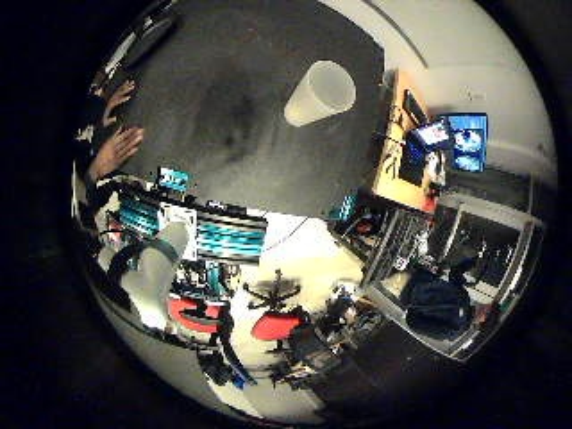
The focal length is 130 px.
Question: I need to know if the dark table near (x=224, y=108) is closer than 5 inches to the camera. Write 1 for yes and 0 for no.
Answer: 0

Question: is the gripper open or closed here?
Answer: can't tell, the gripper's fingers aren't clearly visible in this photo.

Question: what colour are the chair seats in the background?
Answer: they're red.

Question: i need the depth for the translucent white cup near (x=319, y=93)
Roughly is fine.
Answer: ~11 inches

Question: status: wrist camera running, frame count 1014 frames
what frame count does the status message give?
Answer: it gives a count of 1014 frames.

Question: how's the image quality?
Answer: grainy, low-res fisheye with dark corners

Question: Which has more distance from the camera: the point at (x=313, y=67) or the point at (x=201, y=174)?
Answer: The point at (x=201, y=174)

